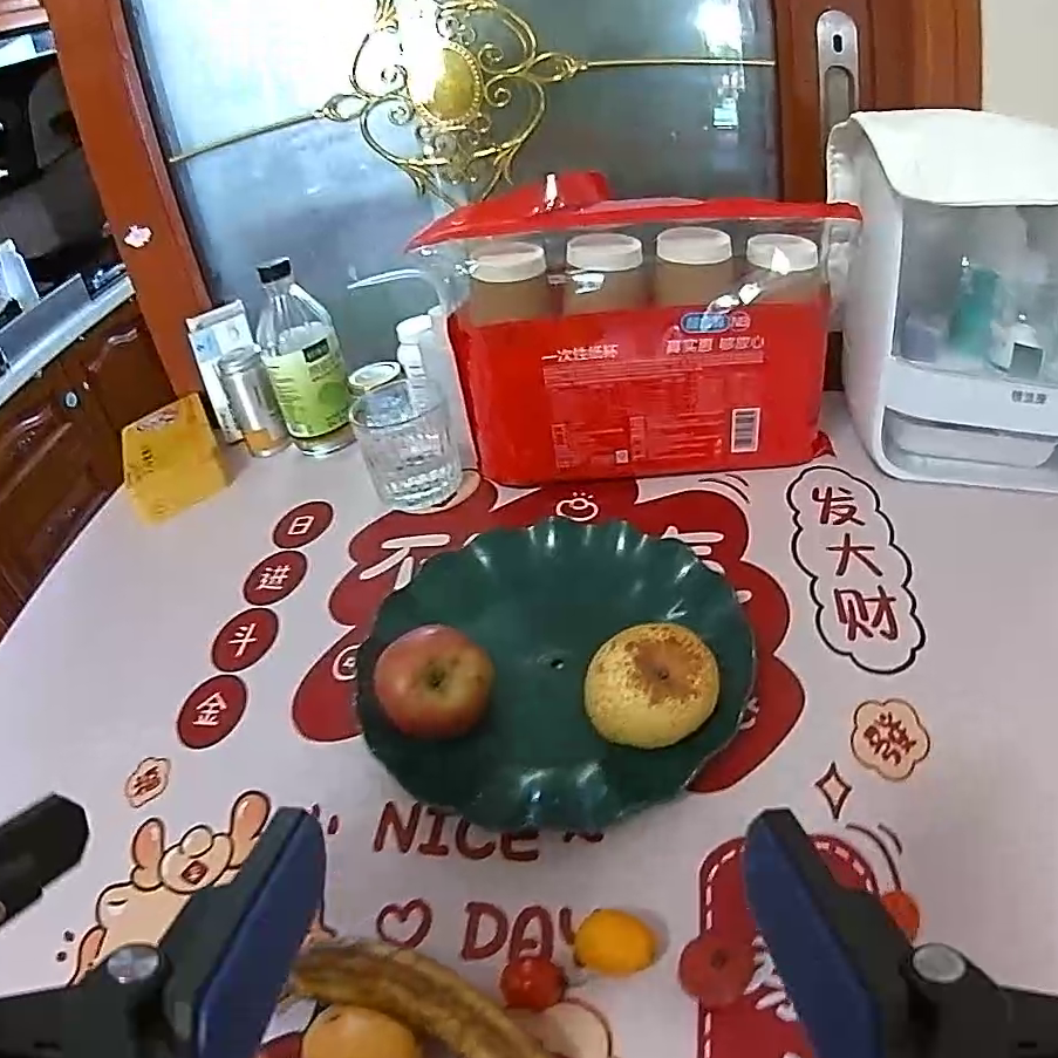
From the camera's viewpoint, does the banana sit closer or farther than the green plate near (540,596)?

Closer.

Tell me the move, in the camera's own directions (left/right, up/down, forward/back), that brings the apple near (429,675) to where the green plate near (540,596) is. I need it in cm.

6.1 cm right / 4.7 cm up / 9.5 cm forward.

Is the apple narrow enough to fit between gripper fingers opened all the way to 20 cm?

Yes.

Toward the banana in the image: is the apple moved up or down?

Down.

